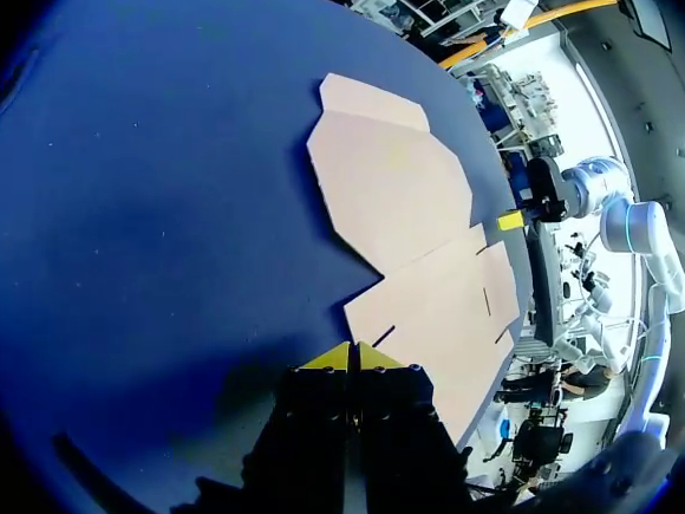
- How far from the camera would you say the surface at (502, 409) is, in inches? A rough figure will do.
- approx. 68 inches
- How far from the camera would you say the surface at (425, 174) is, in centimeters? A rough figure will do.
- approx. 25 centimeters
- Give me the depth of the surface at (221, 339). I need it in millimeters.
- approx. 105 millimeters
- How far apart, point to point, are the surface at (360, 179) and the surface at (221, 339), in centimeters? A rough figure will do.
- approx. 14 centimeters
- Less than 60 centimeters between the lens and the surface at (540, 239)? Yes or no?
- no
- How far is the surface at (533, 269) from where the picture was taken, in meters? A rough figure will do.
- approx. 1.05 meters
